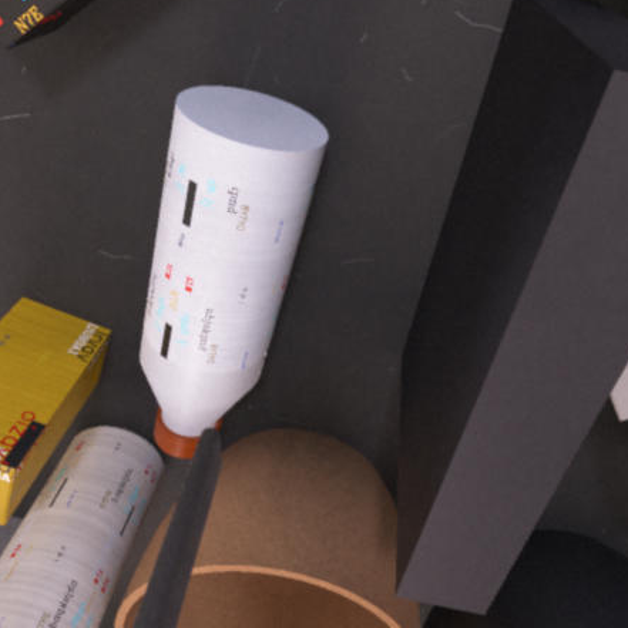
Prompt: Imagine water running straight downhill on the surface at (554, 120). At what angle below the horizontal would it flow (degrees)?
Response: approx. 90°

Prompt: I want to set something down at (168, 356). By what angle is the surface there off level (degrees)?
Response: approx. 21°

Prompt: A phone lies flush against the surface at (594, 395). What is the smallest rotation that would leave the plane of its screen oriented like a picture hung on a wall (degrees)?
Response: approx. 90°

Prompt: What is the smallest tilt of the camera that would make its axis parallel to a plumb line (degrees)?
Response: approx. 35°

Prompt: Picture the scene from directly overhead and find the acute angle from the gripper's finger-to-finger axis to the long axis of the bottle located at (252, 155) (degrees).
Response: approx. 74°

